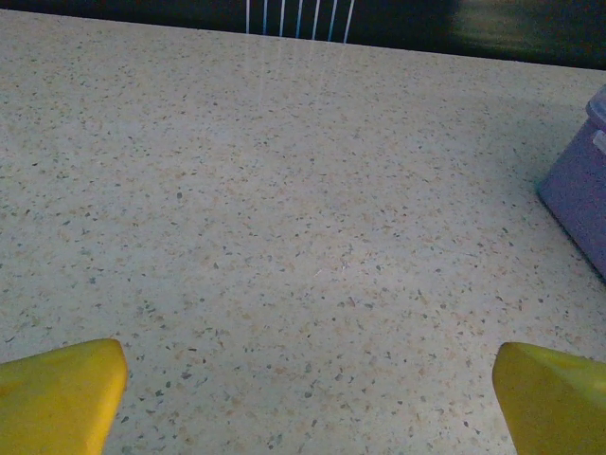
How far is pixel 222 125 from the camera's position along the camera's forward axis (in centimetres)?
27.5

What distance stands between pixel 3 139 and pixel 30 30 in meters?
0.166

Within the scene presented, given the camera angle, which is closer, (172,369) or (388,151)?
(172,369)

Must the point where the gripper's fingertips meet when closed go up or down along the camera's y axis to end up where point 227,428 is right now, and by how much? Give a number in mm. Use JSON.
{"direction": "down", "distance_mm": 46}

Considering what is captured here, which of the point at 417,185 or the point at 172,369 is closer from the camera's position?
the point at 172,369

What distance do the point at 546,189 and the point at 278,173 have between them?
0.625ft

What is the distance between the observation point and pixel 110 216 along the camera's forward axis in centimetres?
20.7

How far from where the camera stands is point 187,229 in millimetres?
208

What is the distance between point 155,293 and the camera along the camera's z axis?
0.590 ft

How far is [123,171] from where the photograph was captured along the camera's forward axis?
0.232 metres

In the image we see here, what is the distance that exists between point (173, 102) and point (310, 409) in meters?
0.242

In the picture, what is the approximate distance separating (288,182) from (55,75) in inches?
8.49

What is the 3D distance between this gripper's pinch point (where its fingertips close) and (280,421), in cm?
7.3

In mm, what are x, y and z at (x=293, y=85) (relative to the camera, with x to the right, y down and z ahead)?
(-9, -126, 329)

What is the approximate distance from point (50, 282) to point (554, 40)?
1.870 feet

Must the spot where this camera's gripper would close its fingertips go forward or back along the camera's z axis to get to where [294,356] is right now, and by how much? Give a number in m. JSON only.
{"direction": "forward", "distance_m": 0.075}

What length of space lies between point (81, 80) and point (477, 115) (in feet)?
1.120

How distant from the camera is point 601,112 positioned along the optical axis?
22.1 cm

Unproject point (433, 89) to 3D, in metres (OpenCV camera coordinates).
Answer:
(0.128, -0.135, 0.360)

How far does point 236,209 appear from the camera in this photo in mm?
223

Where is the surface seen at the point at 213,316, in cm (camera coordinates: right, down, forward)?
(-4.3, 4.3, 17.6)

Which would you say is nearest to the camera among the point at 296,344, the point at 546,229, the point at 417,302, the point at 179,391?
the point at 179,391

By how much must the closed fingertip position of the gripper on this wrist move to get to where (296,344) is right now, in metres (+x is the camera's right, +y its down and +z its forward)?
(-0.004, 0.021, 0.079)

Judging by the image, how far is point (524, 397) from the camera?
0.267 feet

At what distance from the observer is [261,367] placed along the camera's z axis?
0.535 ft

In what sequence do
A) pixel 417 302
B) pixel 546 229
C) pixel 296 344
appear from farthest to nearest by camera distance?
pixel 546 229 → pixel 417 302 → pixel 296 344
